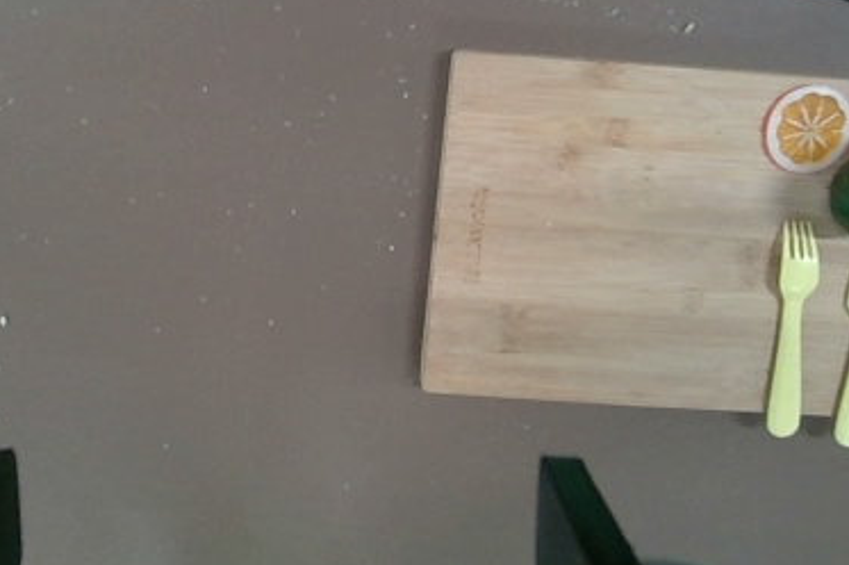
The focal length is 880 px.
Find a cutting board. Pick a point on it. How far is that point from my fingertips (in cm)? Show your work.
Where the fingertips would meet: pixel (286, 477), depth ≈ 16.4 cm
Cutting board: pixel (615, 199), depth ≈ 57.6 cm
Ahead = object depth − fingertip depth = 57.6 − 16.4 = 41.2 cm
Right of the fingertips ≈ 18.8 cm
Down from the fingertips ≈ -3.2 cm
Distance = √(ahead² + right² + down²) = √(41.2² + 18.8² + (-3.2)²) = 45.4 cm
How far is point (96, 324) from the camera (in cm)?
61.6
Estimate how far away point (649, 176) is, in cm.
57.2
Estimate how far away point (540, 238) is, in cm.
58.3
